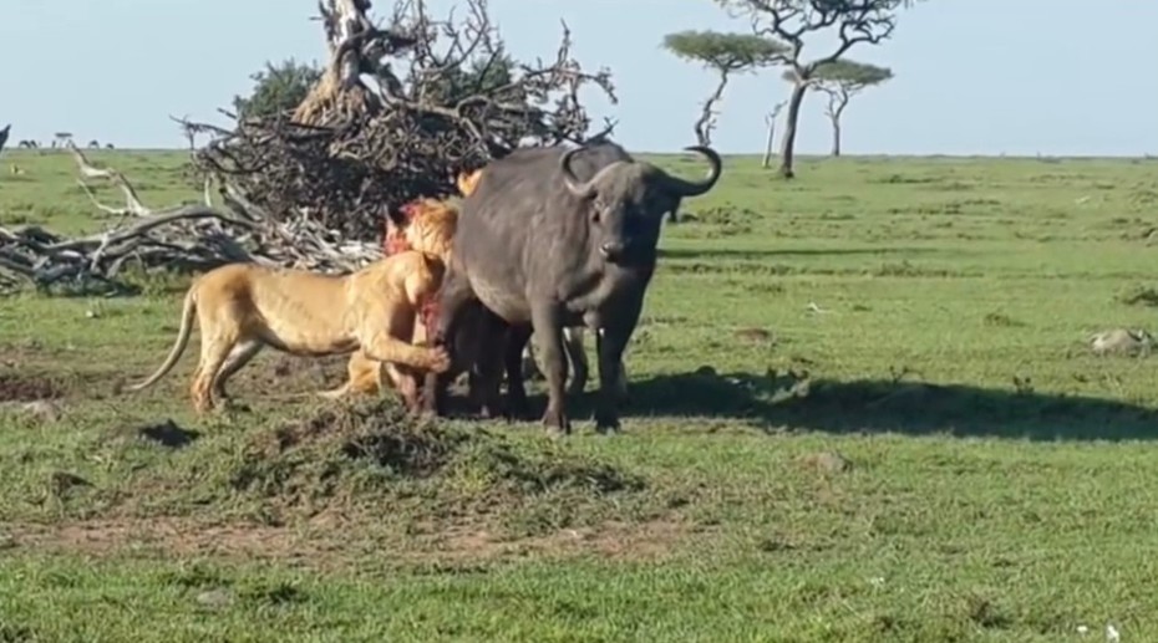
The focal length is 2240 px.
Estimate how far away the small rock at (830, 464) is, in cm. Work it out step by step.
Edge pixels: (807, 456), (850, 469)
Real size ≈ 22.0 cm
Size in pixels = sqrt((850 - 807)^2 + (469 - 456)^2) = 45 px
Depth = focal length * real size / size in pixels = 2240 * 22.0 / 45 = 1095.1 cm
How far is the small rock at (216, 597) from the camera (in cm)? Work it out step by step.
Edge pixels: (195, 600), (232, 596)
Real size ≈ 12.1 cm
Size in pixels = sqrt((232 - 195)^2 + (600 - 596)^2) = 37 px
Depth = focal length * real size / size in pixels = 2240 * 12.1 / 37 = 732.5 cm
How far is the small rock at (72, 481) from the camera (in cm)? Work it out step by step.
Edge pixels: (50, 491), (85, 479)
Real size ≈ 15.9 cm
Size in pixels = sqrt((85 - 50)^2 + (491 - 479)^2) = 37 px
Depth = focal length * real size / size in pixels = 2240 * 15.9 / 37 = 962.6 cm
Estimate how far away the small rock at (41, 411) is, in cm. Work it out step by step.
Edge pixels: (21, 404), (61, 414)
Real size ≈ 22.1 cm
Size in pixels = sqrt((61 - 21)^2 + (414 - 404)^2) = 41 px
Depth = focal length * real size / size in pixels = 2240 * 22.1 / 41 = 1207.4 cm
